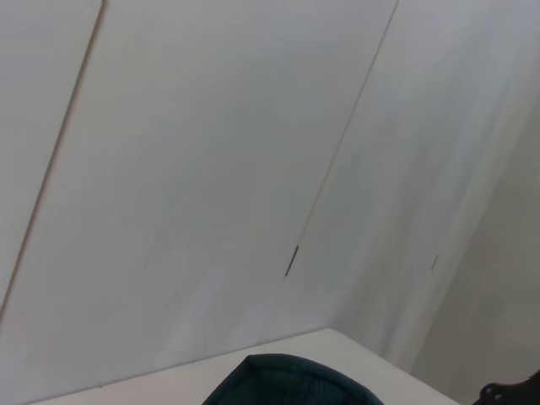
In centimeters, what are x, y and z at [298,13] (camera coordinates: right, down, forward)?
(3.0, -17.1, 46.4)

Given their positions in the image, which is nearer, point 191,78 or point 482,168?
point 191,78

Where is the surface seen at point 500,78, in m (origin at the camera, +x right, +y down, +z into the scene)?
(0.486, -0.261, 1.068)

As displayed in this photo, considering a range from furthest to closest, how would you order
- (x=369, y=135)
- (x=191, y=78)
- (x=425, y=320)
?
(x=425, y=320), (x=369, y=135), (x=191, y=78)

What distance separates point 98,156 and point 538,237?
139.5 centimetres

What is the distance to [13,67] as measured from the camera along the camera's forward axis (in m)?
0.286

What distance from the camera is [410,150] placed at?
0.821 meters

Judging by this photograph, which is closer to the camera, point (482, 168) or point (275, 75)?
point (275, 75)

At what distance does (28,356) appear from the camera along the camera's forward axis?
1.236 ft

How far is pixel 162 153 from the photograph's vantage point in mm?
399

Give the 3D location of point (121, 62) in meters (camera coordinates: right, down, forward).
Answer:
(-0.093, -0.093, 0.339)

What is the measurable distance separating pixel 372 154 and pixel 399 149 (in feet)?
0.305

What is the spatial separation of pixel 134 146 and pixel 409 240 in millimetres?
748

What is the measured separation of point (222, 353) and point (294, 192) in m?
0.207

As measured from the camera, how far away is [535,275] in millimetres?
1431

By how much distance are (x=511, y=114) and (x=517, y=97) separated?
0.139 ft

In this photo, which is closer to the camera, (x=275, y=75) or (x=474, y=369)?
(x=275, y=75)

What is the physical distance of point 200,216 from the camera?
0.466 meters

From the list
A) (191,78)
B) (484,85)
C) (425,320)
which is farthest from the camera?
(425,320)

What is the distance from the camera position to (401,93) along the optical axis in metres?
0.706

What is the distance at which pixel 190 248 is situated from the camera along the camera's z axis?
0.472m

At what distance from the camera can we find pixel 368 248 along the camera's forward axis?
84.4 cm

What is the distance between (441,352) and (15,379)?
139.0 centimetres
